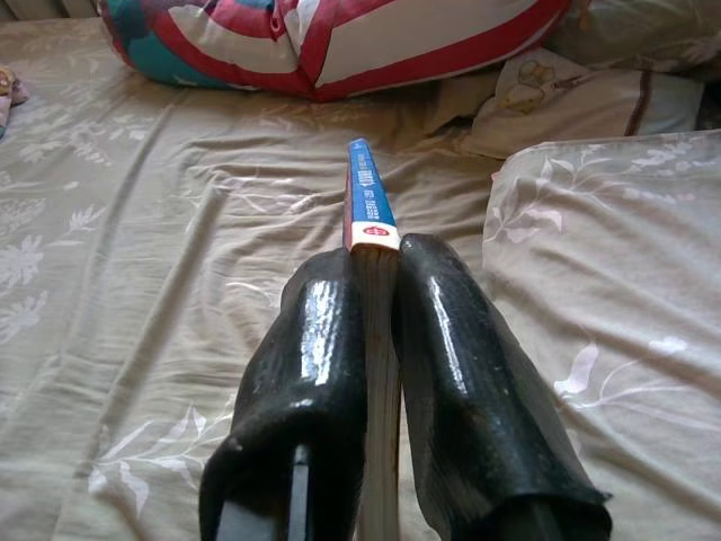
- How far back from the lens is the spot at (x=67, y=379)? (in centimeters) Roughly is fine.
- Approximately 48cm.
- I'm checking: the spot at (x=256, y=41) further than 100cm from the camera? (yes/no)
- No.
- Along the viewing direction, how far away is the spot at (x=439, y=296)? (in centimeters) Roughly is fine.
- 7cm.
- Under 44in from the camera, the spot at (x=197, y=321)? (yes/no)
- Yes.
